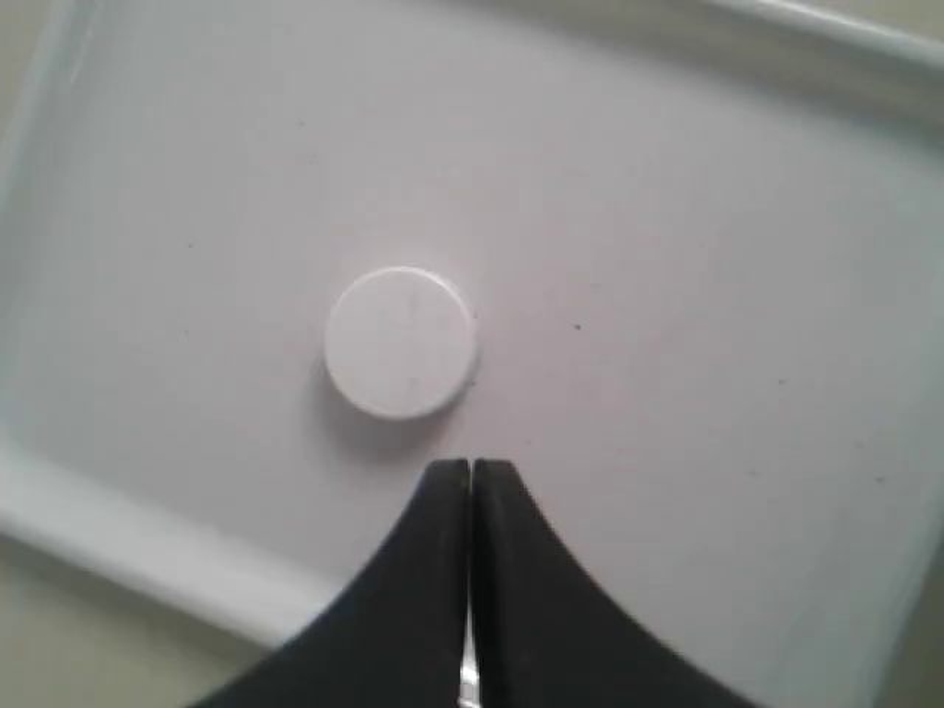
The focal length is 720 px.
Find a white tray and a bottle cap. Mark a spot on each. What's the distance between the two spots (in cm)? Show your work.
White tray: at (708, 221), depth ≈ 19.3 cm
Bottle cap: at (400, 339), depth ≈ 19.7 cm
Offset across the image ≈ 8.8 cm
Depth offset = 19.7 - 19.3 = 0.4 cm
Total distance = √(offset across the image² + depth offset²) = √(8.8² + 0.4²) = 8.8 cm
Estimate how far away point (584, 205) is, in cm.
19.7
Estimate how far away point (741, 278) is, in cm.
19.1
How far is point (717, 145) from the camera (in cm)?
19.3
